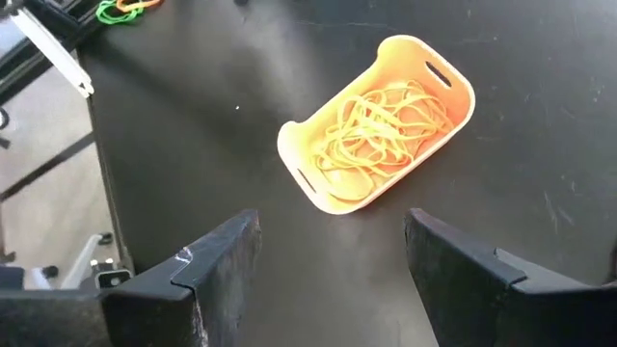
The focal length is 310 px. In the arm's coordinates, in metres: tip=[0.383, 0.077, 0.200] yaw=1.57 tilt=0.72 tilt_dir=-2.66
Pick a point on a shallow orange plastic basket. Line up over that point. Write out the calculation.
Shallow orange plastic basket: at (408, 62)
Going straight down, the gripper lands at: (400, 244)
Offset right in the image ~ 0.024 m
Offset up in the image ~ 0.167 m
Image right, in the arm's axes = (cos(yaw), sin(yaw)) = (cos(1.57), sin(1.57)) = (0.001, 1.000)
Image up, in the arm's axes = (-sin(yaw), cos(yaw)) = (-1.000, 0.001)
Move = offset right * image right + offset up * image up = 0.024 * (0.001, 1.000) + 0.167 * (-1.000, 0.001) = (-0.167, 0.024) m
Goal = tip + move = (0.383, 0.077) + (-0.167, 0.024) = (0.216, 0.101) m
Length of the move = sqrt((-0.167)**2 + 0.024**2) = 0.169 m
Already lined up (within 0.02 m)? 0.169 >= 0.02, so no
